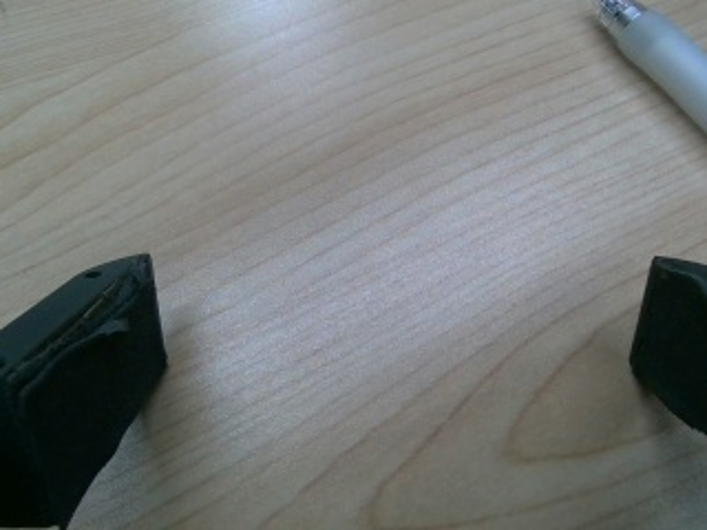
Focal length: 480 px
> I'm wondering how far the tabletop seen at (x=321, y=166) is from point (x=120, y=175). [inches]
1.9
> Tell me the distance from the camera to the tabletop seen at (x=321, y=166). [inches]
4.6
> Q: distance between point (x=454, y=449) and point (x=425, y=54) in inches?
4.0
> Point (x=454, y=449) vs point (x=425, y=54), which is nearer the lens?
point (x=454, y=449)
> What is the distance between the camera and point (x=352, y=151) in inches?
4.7
> Depth reading at point (x=14, y=281) in inches?
4.1
> Looking at this photo, what's the depth of point (x=120, y=175) in inches?
4.5
> Estimate the camera's range to point (x=403, y=54). [inches]
5.2
